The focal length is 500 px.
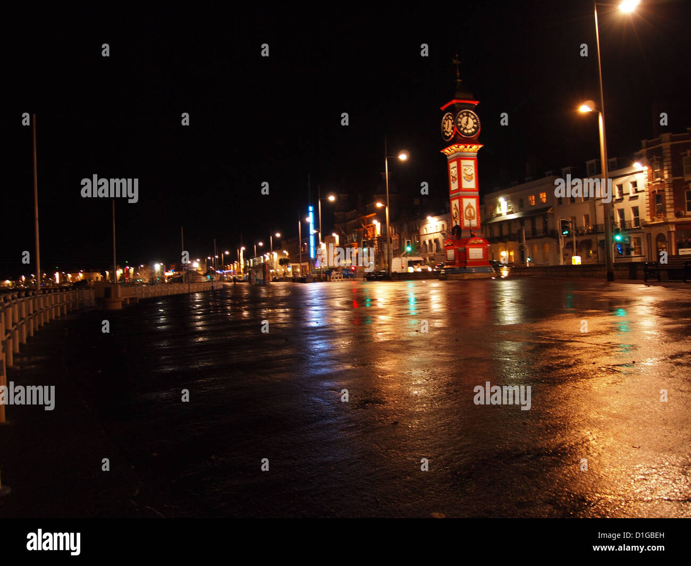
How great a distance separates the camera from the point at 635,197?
52094 mm

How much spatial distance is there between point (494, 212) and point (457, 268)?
102 feet

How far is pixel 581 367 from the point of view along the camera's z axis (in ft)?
22.1

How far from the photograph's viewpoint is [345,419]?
493 centimetres

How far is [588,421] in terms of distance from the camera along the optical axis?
4562 millimetres

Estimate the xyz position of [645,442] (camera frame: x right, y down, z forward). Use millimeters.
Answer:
(2390, 1272, 3988)

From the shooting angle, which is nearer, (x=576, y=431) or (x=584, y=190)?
(x=576, y=431)

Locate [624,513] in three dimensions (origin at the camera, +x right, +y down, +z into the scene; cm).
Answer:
(166, 137, 297)

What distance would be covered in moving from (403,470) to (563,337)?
22.0 ft

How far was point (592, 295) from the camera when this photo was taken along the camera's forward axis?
17812mm

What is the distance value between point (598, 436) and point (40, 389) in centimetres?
685

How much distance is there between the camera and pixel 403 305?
18.2 meters

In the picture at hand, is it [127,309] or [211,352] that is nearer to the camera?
[211,352]

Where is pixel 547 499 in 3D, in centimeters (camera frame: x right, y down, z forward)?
(127, 136, 313)

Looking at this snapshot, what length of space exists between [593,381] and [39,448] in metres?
5.86

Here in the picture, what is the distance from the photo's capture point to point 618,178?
177 feet

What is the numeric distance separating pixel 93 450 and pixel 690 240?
5483 centimetres

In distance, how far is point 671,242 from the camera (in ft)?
160

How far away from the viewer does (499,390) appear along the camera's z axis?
18.9ft

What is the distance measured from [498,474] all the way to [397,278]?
153 ft
